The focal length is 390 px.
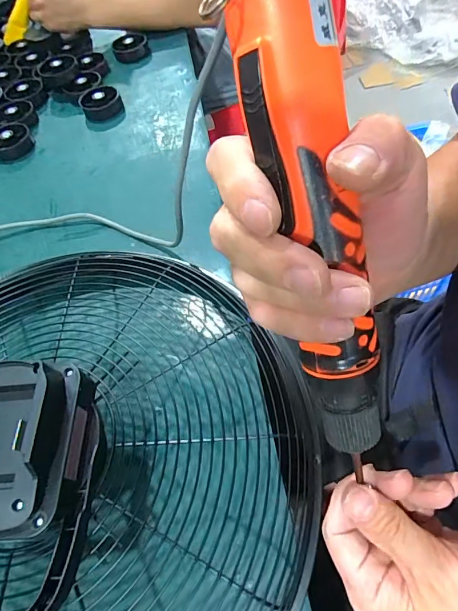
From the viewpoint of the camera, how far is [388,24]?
1.811 m

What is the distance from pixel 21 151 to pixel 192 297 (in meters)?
0.414

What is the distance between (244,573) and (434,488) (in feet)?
0.565

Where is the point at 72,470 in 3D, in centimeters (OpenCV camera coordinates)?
(-11.1, 11.7, 28.8)

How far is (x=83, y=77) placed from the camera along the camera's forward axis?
683 mm

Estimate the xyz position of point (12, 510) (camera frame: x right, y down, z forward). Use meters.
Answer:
(-0.139, 0.132, 0.263)

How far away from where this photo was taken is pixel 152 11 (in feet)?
2.468

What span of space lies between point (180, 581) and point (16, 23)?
946 mm

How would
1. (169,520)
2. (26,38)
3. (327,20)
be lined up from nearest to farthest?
(327,20) < (169,520) < (26,38)

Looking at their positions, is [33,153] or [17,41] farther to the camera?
[17,41]

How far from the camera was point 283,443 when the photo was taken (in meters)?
0.357

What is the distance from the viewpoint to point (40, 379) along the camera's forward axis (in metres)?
0.292

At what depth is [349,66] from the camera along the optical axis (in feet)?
6.580

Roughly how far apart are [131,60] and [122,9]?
0.346 feet

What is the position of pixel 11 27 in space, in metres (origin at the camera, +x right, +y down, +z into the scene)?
(-0.417, -0.535, 0.762)

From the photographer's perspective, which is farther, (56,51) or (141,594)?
(56,51)

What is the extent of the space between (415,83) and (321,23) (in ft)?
6.750

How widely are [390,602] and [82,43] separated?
95.6 centimetres

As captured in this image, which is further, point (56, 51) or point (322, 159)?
point (56, 51)

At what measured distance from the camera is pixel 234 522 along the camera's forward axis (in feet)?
1.123

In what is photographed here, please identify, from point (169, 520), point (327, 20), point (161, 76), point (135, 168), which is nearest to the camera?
point (327, 20)

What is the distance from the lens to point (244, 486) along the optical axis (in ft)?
1.163

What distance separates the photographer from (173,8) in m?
0.752
